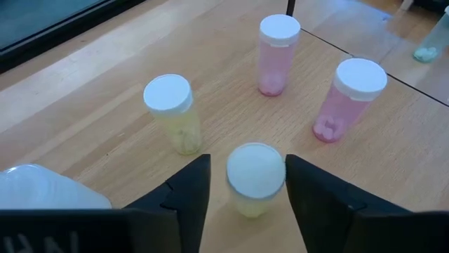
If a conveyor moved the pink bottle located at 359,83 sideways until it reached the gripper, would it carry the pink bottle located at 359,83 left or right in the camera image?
left
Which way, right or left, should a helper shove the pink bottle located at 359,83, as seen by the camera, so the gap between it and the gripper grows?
right
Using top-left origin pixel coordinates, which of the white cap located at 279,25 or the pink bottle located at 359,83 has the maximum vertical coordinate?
the pink bottle
